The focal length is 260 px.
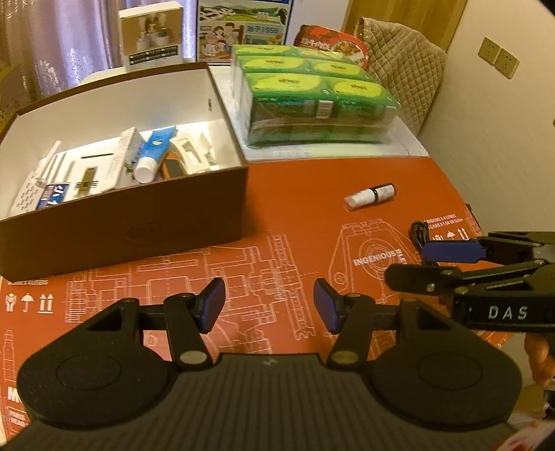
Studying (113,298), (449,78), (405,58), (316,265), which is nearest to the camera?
(113,298)

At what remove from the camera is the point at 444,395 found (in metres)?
0.038

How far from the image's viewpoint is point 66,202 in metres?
0.162

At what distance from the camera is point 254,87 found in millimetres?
337

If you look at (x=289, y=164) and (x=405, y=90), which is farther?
(x=405, y=90)

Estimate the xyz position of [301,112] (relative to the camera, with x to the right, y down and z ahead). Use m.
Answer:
(0.046, -0.161, 0.361)

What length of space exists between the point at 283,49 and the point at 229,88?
146 mm

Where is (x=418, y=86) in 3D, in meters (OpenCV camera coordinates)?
(0.547, -0.492, 0.748)

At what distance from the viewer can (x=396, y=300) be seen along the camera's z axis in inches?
11.05

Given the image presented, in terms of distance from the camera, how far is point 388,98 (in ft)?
1.286

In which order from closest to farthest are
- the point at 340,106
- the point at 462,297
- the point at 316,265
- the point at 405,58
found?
the point at 462,297 → the point at 316,265 → the point at 340,106 → the point at 405,58

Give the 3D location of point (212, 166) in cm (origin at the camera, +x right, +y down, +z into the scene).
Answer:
(-8.2, -7.7, 36.0)

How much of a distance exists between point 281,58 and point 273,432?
51.7 cm

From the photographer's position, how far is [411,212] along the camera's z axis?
14.56 inches

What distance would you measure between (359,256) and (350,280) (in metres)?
0.037

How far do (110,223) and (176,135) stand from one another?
24.3 centimetres

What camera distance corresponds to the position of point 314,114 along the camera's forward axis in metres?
0.370

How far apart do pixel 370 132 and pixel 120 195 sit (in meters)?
0.415

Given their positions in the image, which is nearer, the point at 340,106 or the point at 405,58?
the point at 340,106

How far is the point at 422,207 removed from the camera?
1.247 feet

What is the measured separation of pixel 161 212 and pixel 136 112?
24.7 cm

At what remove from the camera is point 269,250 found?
303 millimetres

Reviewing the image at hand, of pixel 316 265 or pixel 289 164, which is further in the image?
pixel 289 164
